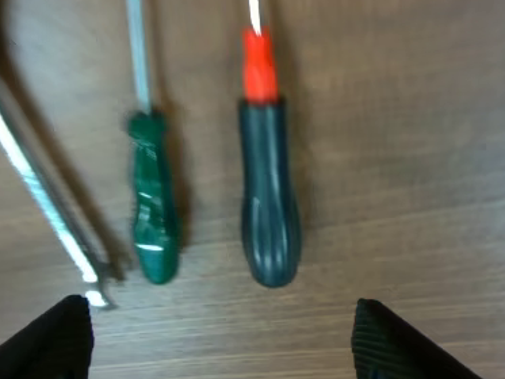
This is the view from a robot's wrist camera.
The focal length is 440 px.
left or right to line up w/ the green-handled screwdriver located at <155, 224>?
Left.
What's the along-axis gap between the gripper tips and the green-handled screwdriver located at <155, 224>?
0.073 metres.
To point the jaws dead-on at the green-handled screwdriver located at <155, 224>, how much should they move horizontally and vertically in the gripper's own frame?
Left: 0.027 metres / down: 0.024 metres.
